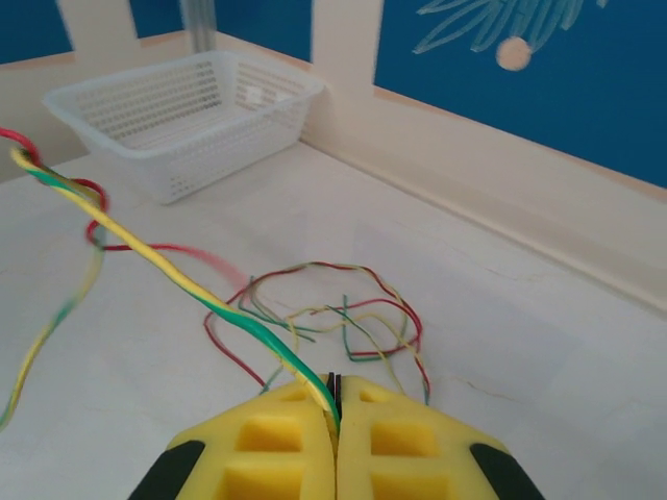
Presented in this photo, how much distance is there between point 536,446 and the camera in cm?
34.4

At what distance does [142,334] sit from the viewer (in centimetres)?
40.6

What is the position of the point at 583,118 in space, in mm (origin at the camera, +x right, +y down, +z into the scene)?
(279, -146, 449)

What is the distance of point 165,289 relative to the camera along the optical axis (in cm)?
45.2

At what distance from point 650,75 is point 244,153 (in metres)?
0.49

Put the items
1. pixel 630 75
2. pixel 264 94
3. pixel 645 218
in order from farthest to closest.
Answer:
pixel 264 94
pixel 645 218
pixel 630 75

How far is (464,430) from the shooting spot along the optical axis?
0.223ft

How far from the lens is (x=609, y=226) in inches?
19.11

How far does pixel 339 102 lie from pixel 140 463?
560 millimetres

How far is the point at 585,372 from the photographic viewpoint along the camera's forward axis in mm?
402

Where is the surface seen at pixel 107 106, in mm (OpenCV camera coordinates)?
(-350, -225, 636)

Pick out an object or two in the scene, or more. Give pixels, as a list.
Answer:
- yellow-green strand (241,318)

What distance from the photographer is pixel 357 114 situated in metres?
0.65

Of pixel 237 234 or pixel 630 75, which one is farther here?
pixel 237 234

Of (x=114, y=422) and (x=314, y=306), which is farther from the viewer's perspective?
(x=314, y=306)

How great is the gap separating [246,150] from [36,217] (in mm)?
291

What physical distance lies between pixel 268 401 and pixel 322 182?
0.57m

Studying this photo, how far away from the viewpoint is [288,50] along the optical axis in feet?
2.24
